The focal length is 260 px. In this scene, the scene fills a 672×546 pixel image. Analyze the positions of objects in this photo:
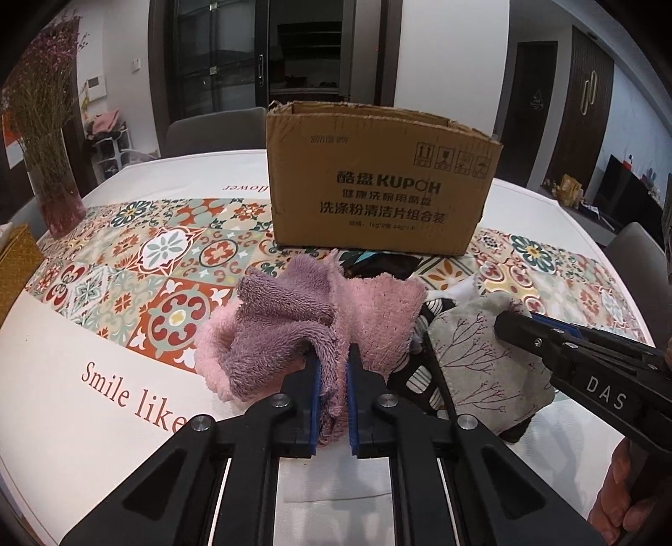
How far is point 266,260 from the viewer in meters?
0.28

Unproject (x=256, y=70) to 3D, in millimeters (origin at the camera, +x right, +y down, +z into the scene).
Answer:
(-444, -1249, 1060)

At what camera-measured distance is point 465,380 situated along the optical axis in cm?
14.2

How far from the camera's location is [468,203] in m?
0.24

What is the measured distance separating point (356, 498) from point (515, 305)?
160 mm

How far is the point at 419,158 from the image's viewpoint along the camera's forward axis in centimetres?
20.9

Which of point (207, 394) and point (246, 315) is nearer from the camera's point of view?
point (246, 315)

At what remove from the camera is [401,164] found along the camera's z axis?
0.708ft

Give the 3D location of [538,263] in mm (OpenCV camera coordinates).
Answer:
(319, -35, 307)

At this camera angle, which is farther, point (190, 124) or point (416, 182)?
point (190, 124)

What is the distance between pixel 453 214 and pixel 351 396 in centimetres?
23.7

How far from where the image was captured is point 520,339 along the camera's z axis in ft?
0.38

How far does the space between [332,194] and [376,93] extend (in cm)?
138.5

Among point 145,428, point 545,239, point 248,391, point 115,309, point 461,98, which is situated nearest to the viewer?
point 248,391

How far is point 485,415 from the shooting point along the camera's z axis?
5.21 inches

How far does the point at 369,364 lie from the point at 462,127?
325 mm

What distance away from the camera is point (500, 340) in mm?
140

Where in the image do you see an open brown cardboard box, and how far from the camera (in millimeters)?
(378, 185), 233 millimeters

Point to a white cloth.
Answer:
(336,492)
